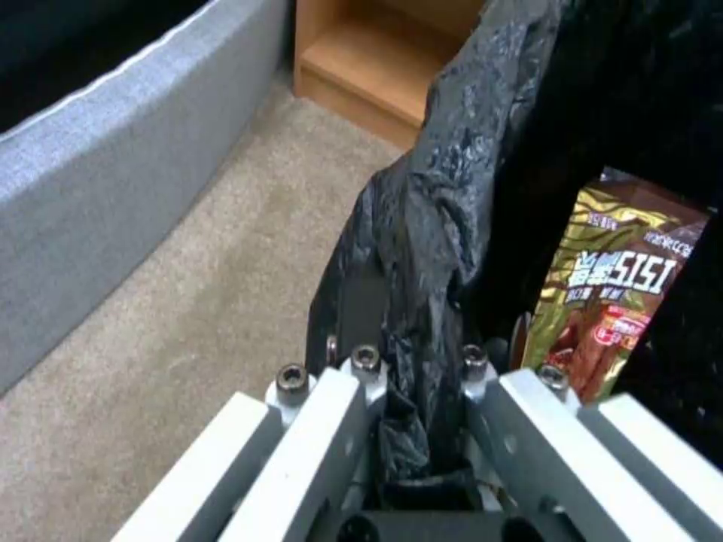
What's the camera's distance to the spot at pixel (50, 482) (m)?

The depth is 0.362 metres.

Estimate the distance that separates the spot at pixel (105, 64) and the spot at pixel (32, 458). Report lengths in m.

Straight line: 0.312 metres.

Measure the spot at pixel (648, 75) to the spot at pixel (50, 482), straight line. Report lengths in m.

Around 0.529 metres.

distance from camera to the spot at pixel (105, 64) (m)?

Approximately 0.382 metres.

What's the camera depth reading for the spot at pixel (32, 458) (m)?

About 0.368 metres.

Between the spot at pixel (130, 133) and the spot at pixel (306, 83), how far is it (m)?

Around 0.385 metres.

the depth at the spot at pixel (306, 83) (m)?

The depth is 0.716 metres.

